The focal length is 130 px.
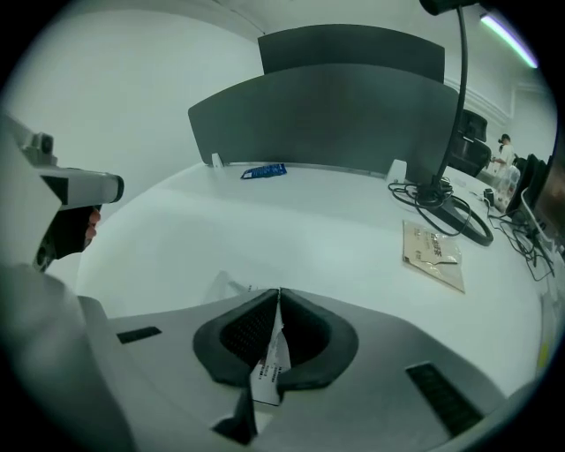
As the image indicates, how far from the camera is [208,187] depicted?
1.075 feet

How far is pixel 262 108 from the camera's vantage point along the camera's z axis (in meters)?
0.283

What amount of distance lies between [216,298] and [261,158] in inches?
15.38

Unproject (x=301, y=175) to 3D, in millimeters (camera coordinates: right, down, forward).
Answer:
(51, -124, 319)

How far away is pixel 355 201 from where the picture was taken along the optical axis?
21.5 cm

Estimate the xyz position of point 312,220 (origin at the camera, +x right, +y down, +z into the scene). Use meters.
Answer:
(0.046, -0.006, 0.189)

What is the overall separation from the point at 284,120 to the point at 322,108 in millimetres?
99

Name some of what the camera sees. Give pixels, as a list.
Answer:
- flat sachet packet (432, 251)
- printed white label (270, 365)

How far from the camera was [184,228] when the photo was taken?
0.676ft

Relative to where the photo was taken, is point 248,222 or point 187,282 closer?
point 187,282

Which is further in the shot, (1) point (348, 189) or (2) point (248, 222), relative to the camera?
(1) point (348, 189)

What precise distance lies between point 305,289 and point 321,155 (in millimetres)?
320

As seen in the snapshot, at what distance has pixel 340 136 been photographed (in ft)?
0.862

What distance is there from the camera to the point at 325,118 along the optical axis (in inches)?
9.84

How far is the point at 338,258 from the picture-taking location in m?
0.137

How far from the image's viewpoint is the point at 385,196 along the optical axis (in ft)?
0.724

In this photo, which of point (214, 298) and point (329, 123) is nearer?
point (214, 298)

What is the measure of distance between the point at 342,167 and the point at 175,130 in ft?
2.700
